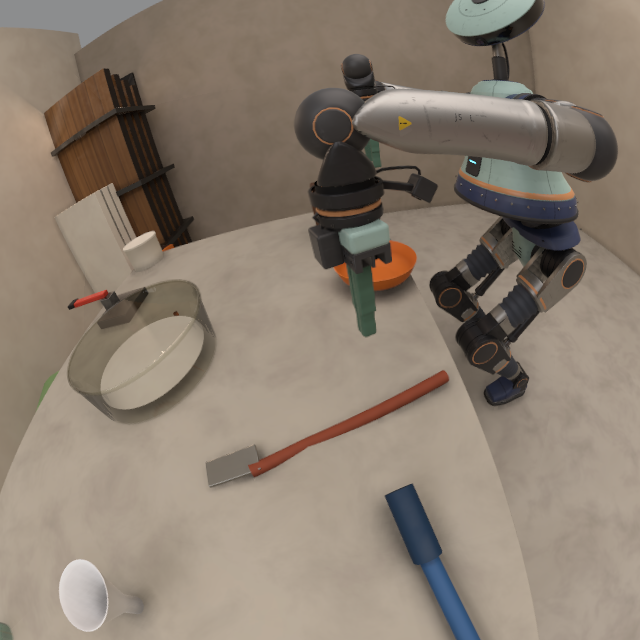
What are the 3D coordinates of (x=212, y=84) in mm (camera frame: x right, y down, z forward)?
(-905, -1982, 1875)

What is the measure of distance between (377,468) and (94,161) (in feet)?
8.624

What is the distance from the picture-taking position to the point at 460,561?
0.271m

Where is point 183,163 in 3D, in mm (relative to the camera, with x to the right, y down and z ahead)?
(-1251, -1434, 2305)

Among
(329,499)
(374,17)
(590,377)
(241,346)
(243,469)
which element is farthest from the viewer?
(374,17)

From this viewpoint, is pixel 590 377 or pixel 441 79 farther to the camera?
pixel 441 79

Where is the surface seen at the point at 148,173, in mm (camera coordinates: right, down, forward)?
(-1353, -1156, 1913)

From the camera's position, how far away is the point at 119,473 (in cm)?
45.7

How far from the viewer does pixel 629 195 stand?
48.48 inches

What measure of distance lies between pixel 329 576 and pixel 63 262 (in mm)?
2540

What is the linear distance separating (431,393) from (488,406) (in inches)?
29.95

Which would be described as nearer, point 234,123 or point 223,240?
point 223,240

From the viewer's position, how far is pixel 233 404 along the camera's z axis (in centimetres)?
55.9

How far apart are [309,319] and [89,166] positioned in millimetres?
2335

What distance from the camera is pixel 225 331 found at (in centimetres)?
74.7

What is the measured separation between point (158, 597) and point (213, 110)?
2906mm

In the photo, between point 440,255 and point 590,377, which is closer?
point 590,377

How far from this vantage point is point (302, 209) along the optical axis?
267.9cm

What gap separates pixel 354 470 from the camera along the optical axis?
0.415 metres

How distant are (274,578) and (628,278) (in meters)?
2.607

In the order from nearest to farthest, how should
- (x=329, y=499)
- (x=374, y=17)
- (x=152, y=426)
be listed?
(x=329, y=499), (x=152, y=426), (x=374, y=17)

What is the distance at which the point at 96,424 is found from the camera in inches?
22.28

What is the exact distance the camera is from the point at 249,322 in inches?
29.76
